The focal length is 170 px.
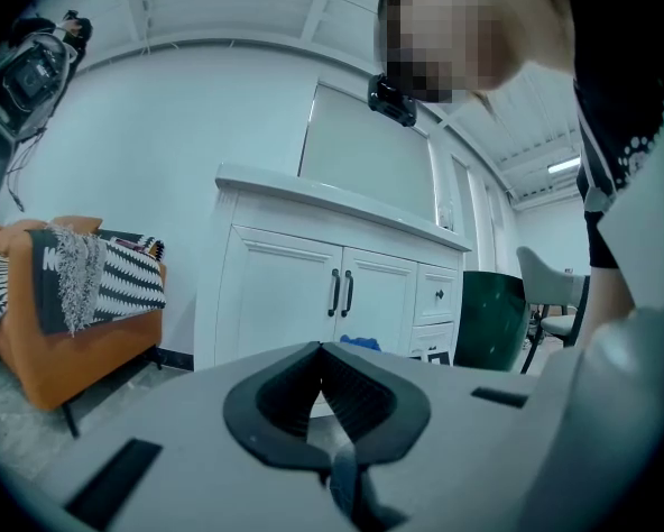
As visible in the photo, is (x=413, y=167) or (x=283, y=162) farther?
(x=413, y=167)

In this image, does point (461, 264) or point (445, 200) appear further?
point (445, 200)

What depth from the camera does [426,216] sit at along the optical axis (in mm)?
1603

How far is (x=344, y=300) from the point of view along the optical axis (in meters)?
0.443

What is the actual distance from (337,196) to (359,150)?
4.087ft

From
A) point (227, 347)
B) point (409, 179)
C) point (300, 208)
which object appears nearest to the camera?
point (227, 347)

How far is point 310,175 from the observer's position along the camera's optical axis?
1.116m

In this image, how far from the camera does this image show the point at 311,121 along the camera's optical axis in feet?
3.765

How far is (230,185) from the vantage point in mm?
332

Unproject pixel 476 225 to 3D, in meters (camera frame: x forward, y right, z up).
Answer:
(2.074, 2.144, 0.588)

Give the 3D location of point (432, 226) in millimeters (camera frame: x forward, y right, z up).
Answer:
(555, 361, 140)

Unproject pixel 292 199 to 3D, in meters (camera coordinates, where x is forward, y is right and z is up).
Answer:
(0.396, -0.098, 0.167)

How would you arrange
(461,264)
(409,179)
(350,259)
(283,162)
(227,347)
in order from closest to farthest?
(227,347) → (350,259) → (461,264) → (283,162) → (409,179)

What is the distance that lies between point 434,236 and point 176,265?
115.3 centimetres

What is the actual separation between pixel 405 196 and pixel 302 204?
4.644 feet

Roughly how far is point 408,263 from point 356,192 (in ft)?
2.993

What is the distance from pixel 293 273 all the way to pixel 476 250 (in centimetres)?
268.6

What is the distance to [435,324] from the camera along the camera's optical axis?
0.595 metres

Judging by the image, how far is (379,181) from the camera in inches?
53.78

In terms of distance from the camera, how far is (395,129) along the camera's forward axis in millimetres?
1548

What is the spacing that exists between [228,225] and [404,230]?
20.39 inches

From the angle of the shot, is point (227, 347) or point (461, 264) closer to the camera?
point (227, 347)

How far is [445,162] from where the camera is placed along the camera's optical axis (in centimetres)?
163.8
